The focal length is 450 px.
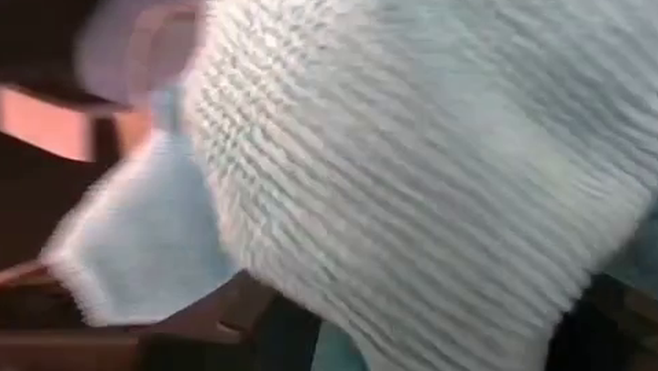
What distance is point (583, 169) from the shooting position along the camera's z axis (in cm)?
6.9

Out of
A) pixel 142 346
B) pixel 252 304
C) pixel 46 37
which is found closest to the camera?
pixel 142 346

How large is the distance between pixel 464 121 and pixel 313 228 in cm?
3.0

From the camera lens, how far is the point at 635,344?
55 mm

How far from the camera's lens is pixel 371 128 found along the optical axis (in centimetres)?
7.0

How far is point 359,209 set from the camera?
0.07 m

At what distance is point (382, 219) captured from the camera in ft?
0.23

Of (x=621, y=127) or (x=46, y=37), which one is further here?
(x=46, y=37)

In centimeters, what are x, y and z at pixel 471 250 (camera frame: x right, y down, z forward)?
(2.2, 1.0, 6.8)

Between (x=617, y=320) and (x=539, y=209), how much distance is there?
1.9 centimetres

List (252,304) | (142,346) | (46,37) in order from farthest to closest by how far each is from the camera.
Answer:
(46,37), (252,304), (142,346)

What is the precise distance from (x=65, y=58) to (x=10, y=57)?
7.5cm

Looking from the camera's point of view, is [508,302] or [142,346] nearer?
[142,346]

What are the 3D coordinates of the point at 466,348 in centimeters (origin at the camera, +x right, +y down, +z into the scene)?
(2.2, 2.6, 7.0)

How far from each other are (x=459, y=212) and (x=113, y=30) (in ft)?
2.38

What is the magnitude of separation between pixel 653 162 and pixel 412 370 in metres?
0.05

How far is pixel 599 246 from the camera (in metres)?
0.07

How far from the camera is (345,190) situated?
2.82 inches

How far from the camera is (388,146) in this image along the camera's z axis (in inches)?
2.72

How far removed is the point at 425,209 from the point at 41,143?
92.5cm

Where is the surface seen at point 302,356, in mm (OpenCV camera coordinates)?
(-5, 31, 84)

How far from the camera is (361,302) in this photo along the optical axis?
0.07m
